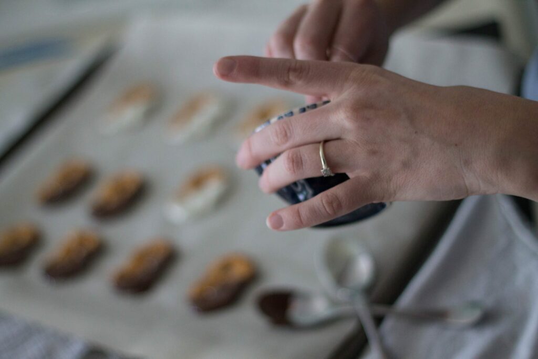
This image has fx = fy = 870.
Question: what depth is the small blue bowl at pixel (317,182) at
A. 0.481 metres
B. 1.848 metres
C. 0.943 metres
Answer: A.

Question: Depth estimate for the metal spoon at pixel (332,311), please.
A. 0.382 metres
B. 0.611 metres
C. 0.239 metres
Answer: B.

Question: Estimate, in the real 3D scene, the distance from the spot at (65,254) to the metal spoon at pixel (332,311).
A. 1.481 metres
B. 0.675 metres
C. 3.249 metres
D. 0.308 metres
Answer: D.

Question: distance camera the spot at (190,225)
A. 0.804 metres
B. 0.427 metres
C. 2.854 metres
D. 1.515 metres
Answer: A.

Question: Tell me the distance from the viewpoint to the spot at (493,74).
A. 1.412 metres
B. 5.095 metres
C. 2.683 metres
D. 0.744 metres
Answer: D.

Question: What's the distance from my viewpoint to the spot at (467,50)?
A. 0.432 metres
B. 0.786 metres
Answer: B.

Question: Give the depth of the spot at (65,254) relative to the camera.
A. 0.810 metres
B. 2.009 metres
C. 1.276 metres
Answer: A.

